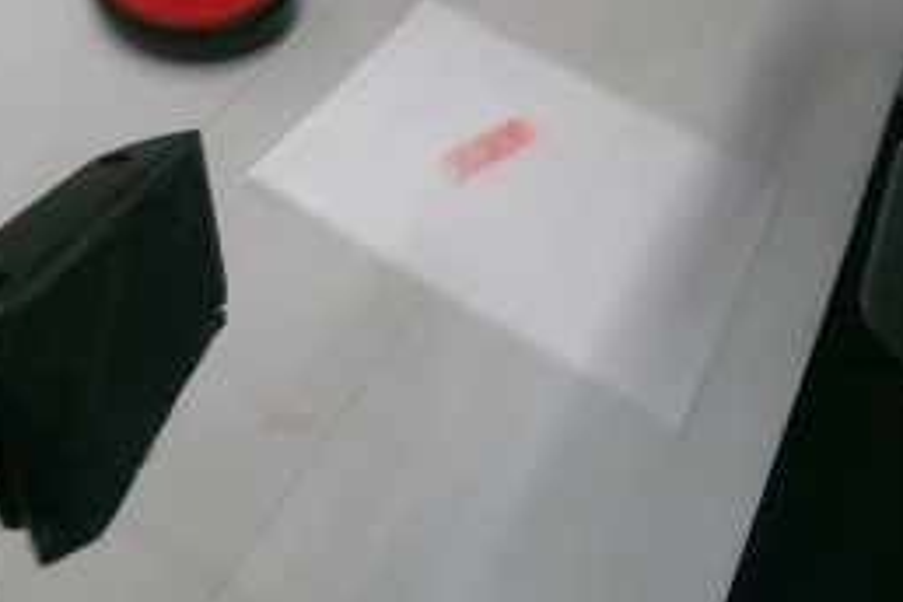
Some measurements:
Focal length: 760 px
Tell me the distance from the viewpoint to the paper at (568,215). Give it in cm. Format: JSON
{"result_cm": 24.7}
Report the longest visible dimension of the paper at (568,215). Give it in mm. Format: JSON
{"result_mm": 148}
